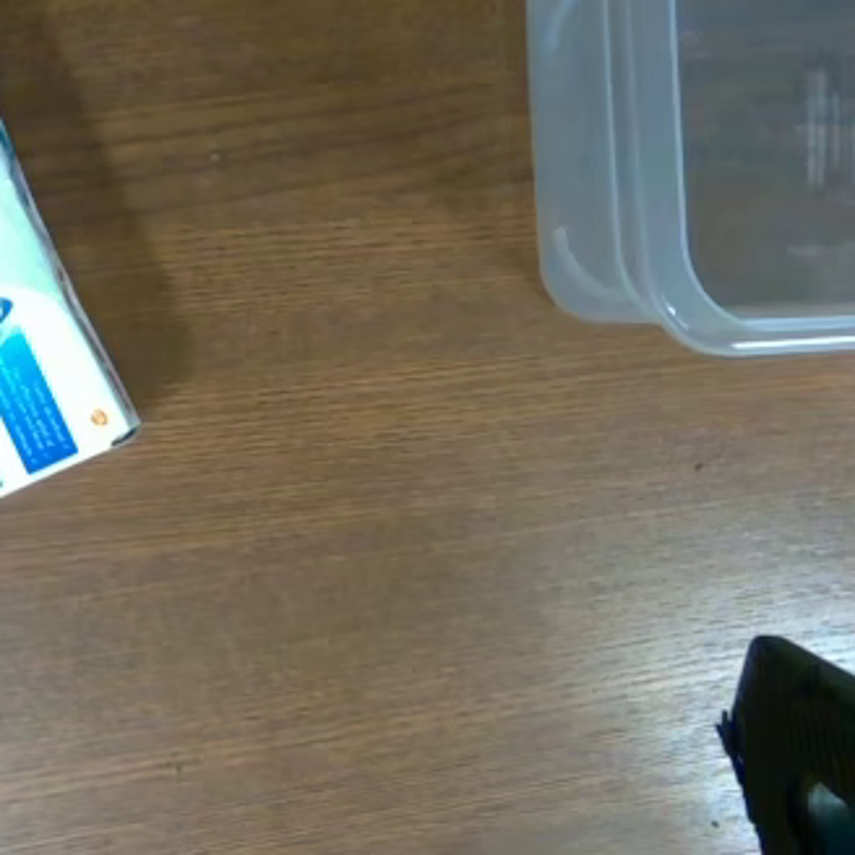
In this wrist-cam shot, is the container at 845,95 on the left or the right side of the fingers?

right

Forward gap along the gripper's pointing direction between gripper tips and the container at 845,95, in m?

0.217

